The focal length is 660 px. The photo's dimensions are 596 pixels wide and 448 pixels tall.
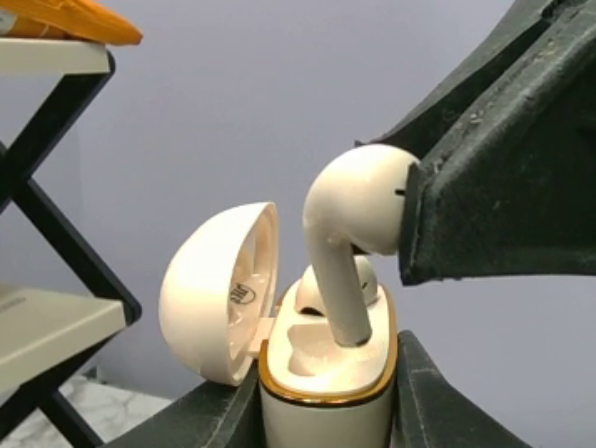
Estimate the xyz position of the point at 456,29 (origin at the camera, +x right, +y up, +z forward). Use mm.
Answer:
(162, 197, 664)

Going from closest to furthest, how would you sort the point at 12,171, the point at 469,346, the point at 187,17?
the point at 12,171
the point at 469,346
the point at 187,17

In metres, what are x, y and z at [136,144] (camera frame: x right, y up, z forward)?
(-0.199, 0.097, 0.842)

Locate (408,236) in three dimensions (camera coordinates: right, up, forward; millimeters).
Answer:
(15, -2, 89)

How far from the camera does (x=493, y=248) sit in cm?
9.3

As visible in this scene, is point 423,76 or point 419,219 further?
point 423,76

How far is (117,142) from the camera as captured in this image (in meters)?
0.85

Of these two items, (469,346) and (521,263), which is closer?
(521,263)

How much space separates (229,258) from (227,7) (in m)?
0.70

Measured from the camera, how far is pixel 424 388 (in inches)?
4.04

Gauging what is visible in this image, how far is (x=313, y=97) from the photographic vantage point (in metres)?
0.74

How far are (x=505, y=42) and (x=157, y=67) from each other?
29.19 inches

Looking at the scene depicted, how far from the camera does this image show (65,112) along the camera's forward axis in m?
0.53

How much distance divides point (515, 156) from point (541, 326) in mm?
655

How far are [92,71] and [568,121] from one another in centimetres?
44.5

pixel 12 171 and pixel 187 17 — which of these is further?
pixel 187 17

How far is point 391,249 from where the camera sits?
0.304 ft

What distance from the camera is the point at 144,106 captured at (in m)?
0.82

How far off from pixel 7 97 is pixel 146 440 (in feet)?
2.54

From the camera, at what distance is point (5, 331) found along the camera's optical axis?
49.7cm

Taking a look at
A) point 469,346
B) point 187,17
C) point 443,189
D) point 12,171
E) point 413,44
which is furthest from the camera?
point 187,17

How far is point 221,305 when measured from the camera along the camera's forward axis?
99 millimetres

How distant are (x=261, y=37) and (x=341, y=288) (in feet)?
2.24
